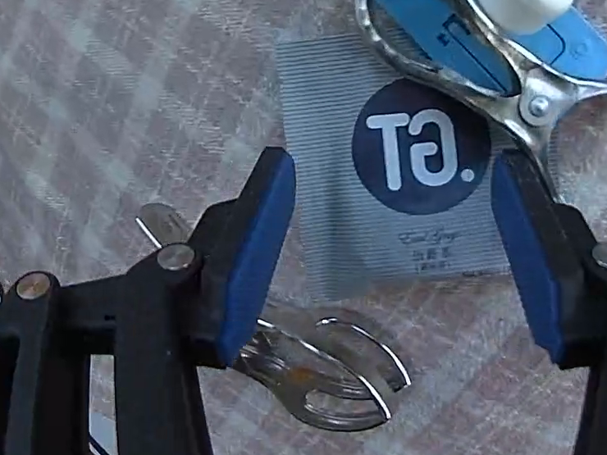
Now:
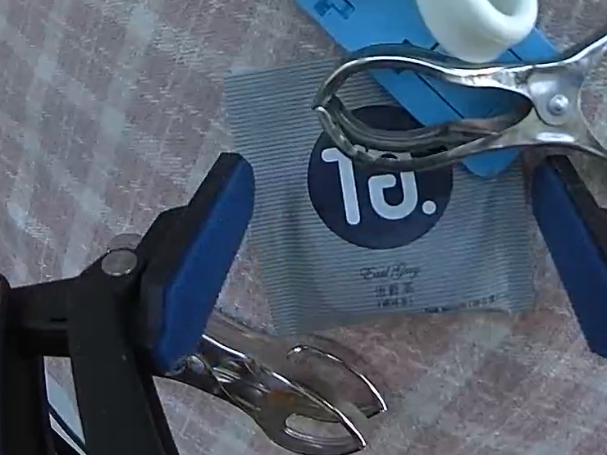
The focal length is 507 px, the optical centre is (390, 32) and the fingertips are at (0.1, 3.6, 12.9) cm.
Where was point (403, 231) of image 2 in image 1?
[442, 197]
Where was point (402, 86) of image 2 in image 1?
[448, 56]
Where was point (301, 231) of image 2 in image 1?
[343, 196]
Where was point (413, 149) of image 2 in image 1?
[455, 118]
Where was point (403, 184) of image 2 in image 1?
[444, 152]
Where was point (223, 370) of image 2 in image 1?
[246, 346]
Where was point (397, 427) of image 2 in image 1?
[415, 406]
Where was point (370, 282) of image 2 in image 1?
[408, 246]
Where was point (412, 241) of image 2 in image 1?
[450, 207]
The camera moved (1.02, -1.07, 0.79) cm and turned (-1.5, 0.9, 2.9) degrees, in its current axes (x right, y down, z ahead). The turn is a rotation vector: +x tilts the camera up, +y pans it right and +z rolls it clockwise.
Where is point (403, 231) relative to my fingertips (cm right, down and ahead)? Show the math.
In image 1: (442, 197)
Lens distortion: small
With the camera's turn undone = (442, 197) rotated by (1.5, -0.9, -2.9) degrees = (441, 180)
Parallax in y = 180 − 231 = -51 px
Pixels from centre = 180 − 32 = 148 px
Depth = (focal length × move down − pixels from centre × move ahead) / parallax = (507 × (-1.07) − 148 × 0.79) / (-51) = (-542.49 − 116.92) / (-51) = -659.41 / (-51) = 12.9 cm
Right of the camera ≈ 0.3 cm
Down from the camera ≈ 5.4 cm
Offset = (right, down, depth) − fingertips = (0.3, 5.4, 12.9) − (0.1, 3.6, 12.9) = (0.2, 1.8, 0.0) cm
If I closed now, would that point be between the fingertips? maybe
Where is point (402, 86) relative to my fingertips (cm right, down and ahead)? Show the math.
In image 1: (448, 56)
Lens distortion: small
With the camera's turn undone = (448, 56) rotated by (1.5, -0.9, -2.9) degrees = (441, 40)
Parallax in y = 40 − 86 = -46 px
Pixels from centre = 40 − 32 = 8 px
Depth = (focal length × move down − pixels from centre × move ahead) / parallax = (507 × (-1.07) − 8 × 0.79) / (-46) = (-542.49 − 6.32) / (-46) = -548.81 / (-46) = 11.9 cm
Right of the camera = (x − centre x) × depth / focal length = (402 − 390) × 11.9 / 507 = 0.3 cm
Down from the camera = (y − centre y) × depth / focal length = (86 − 32) × 11.9 / 507 = 1.3 cm
Offset = (right, down, depth) − fingertips = (0.3, 1.3, 11.9) − (0.1, 3.6, 12.9) = (0.2, -2.3, -1.0) cm
If I closed now, would that point be between the fingertips? no
